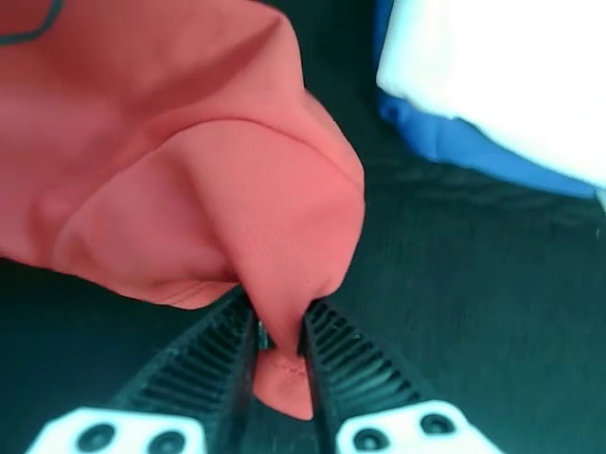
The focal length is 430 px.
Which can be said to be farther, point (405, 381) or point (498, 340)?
point (498, 340)

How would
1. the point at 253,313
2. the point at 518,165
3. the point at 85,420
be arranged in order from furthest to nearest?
the point at 518,165 → the point at 253,313 → the point at 85,420

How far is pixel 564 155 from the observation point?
0.541 ft

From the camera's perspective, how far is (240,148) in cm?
12.4

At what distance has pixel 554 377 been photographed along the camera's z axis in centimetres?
20.3

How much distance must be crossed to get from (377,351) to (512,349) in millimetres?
130

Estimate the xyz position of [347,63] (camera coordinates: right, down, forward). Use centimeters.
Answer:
(1.4, -7.4, 19.3)

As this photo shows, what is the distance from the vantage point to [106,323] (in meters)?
0.182

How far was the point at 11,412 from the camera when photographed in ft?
0.575

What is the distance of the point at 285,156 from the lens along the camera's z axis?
0.419ft

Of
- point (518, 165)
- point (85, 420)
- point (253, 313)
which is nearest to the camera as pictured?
point (85, 420)

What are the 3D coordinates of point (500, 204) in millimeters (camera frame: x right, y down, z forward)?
(86, -11, 201)

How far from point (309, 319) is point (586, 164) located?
0.423 ft

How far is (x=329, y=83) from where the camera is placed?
0.192 meters

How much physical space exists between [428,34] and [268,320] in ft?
0.375

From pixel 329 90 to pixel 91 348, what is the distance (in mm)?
152

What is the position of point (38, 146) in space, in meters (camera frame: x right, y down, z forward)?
(-0.101, -0.030, 0.156)

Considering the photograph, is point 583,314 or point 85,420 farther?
point 583,314

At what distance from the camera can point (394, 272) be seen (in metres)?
0.195

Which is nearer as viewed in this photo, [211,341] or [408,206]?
[211,341]

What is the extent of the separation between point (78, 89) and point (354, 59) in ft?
0.372

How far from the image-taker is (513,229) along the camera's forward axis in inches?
7.94
